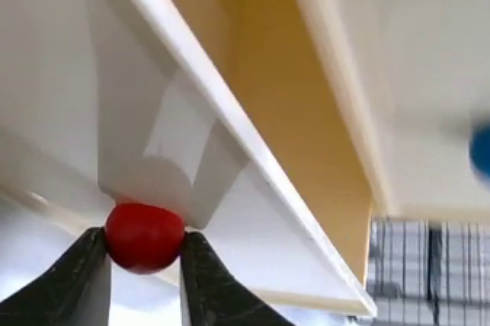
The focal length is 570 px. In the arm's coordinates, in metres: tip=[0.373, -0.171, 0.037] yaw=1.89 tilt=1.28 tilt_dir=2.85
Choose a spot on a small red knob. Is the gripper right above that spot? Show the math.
Small red knob: at (146, 235)
Where the gripper would land: (141, 240)
Offset right in the picture ≈ -0.015 m
Offset up in the picture ≈ 0.004 m
Picture right, in the arm's axes = (cos(yaw), sin(yaw)) = (cos(1.89), sin(1.89)) = (-0.314, 0.949)
Picture up, in the arm's axes = (-sin(yaw), cos(yaw)) = (-0.949, -0.314)
Move = offset right * picture right + offset up * picture up = -0.015 * (-0.314, 0.949) + 0.004 * (-0.949, -0.314) = (0.001, -0.015) m
Goal = tip + move = (0.373, -0.171) + (0.001, -0.015) = (0.374, -0.186) m
Length of the move = sqrt(0.001^2 + (-0.015)^2) = 0.015 m
Lined up (within 0.02 m)? 0.015 < 0.02, so yes
